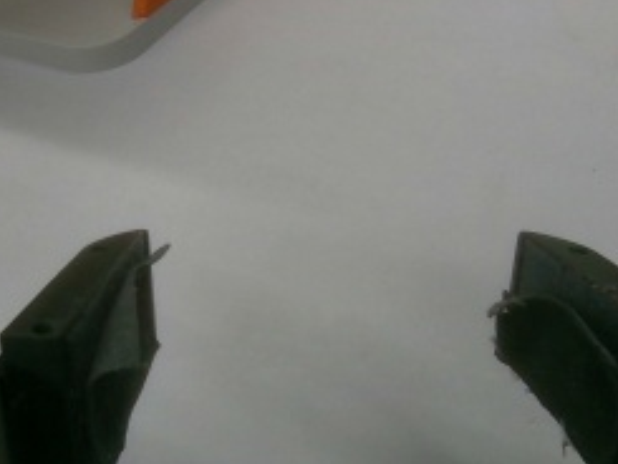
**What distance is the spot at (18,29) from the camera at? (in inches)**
9.8in.

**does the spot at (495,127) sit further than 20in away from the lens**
Nope

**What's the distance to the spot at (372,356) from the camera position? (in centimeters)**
Its depth is about 14.7cm.

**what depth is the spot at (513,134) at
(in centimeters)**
Roughly 20.2cm.

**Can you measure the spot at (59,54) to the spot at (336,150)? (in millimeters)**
roughly 134mm

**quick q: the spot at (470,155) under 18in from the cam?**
Yep

